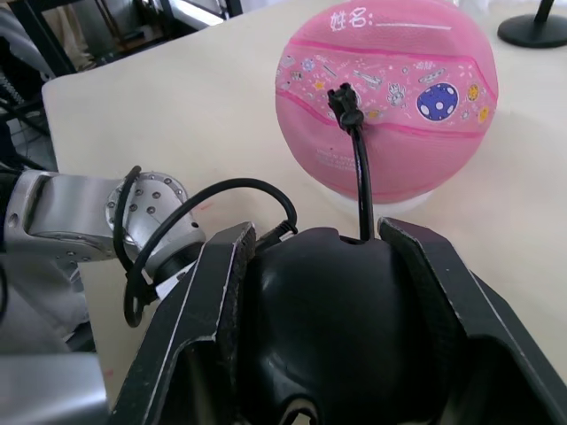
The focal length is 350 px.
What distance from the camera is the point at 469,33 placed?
0.22 metres

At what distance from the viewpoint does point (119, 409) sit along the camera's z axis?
0.05 m

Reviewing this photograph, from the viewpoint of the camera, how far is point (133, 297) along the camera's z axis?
213mm

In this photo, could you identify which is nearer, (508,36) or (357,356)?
(357,356)

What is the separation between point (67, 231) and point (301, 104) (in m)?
0.19

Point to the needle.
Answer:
(345,99)

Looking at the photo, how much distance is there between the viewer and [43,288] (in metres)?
0.91

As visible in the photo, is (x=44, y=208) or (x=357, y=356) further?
(x=44, y=208)

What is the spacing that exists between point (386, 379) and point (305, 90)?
0.23 meters

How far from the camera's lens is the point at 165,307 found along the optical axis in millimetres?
63

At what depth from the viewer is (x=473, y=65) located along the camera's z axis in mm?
221

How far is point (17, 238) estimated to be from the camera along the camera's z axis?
217 mm

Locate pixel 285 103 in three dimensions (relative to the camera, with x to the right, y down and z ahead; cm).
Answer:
(0.0, -8.3, 27.4)

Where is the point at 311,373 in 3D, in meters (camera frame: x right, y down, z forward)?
(0.005, 0.030, 0.063)

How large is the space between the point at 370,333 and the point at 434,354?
1.3 centimetres

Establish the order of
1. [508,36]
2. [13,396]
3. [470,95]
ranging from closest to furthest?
[470,95]
[13,396]
[508,36]

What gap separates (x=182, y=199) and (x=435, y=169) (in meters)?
0.18

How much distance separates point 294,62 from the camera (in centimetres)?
26.9
